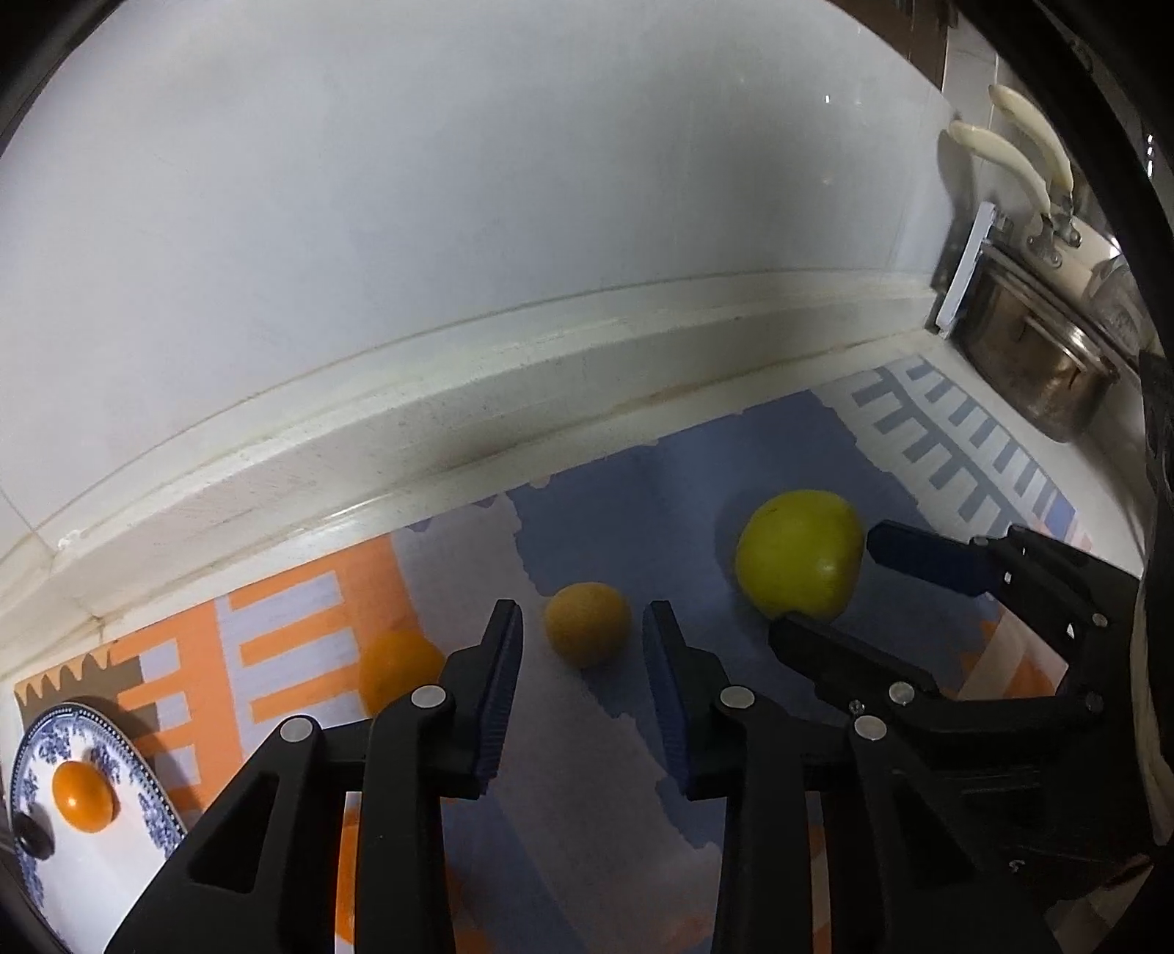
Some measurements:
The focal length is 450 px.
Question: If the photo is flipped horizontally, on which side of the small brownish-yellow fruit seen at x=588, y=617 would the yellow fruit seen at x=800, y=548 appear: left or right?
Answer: Left

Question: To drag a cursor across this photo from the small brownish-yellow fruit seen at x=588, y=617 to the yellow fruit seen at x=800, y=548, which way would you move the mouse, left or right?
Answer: Right

